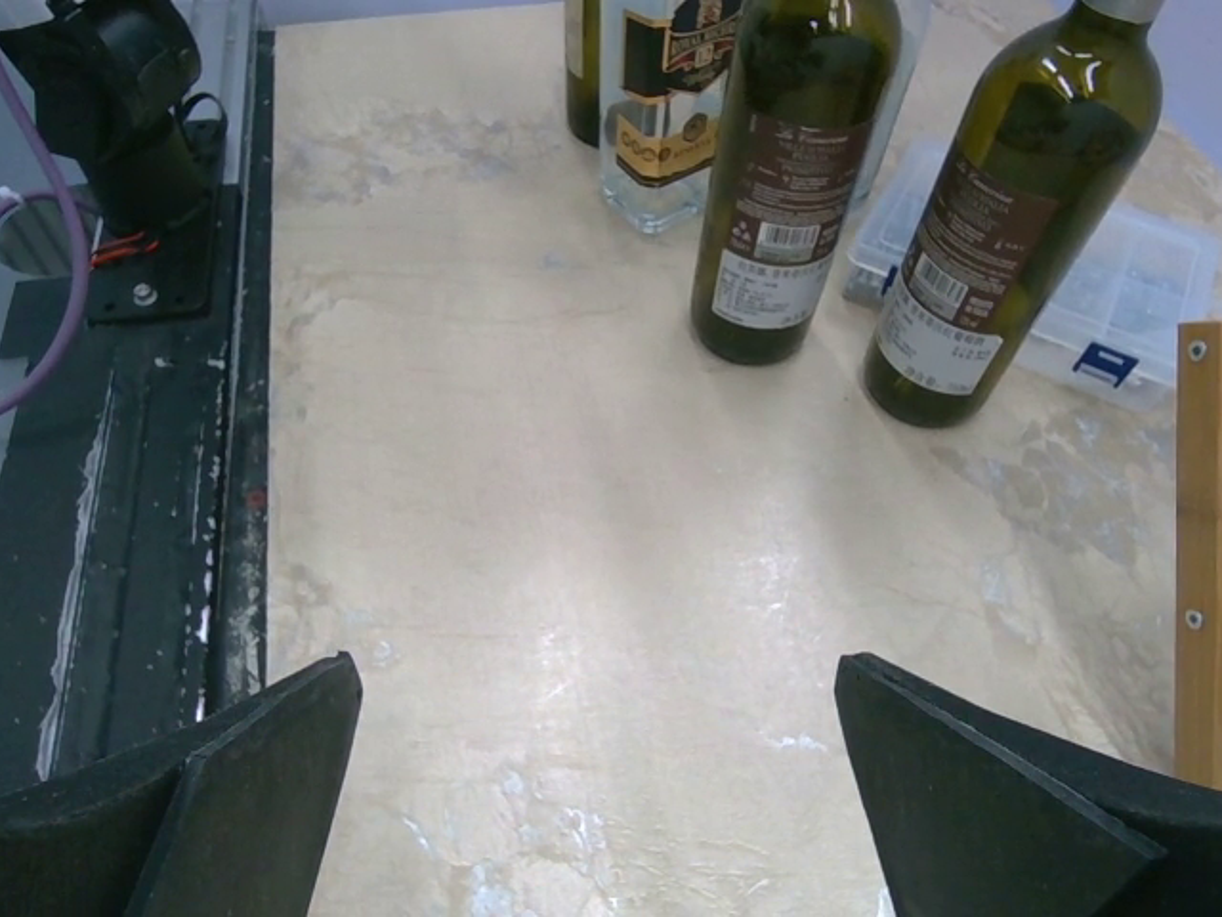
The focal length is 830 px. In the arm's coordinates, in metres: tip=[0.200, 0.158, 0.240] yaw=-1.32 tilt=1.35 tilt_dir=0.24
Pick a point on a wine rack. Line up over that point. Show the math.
Wine rack: pixel (1209, 556)
Going straight down, the gripper lands at: (580, 889)
Gap right in the image ≈ 0.235 m
Gap up in the image ≈ 0.094 m
Image right, in the arm's axes = (cos(yaw), sin(yaw)) = (cos(-1.32), sin(-1.32)) = (0.248, -0.969)
Image up, in the arm's axes = (-sin(yaw), cos(yaw)) = (0.969, 0.248)
Move = gap right × image right + gap up × image up = 0.235 × (0.248, -0.969) + 0.094 × (0.969, 0.248) = (0.149, -0.204) m
Target = tip + move = (0.200, 0.158) + (0.149, -0.204) = (0.349, -0.046) m
Distance to move = √(0.149² + (-0.204)²) = 0.253 m
Lined up already (within 0.02 m)? 0.253 ≥ 0.02, so no
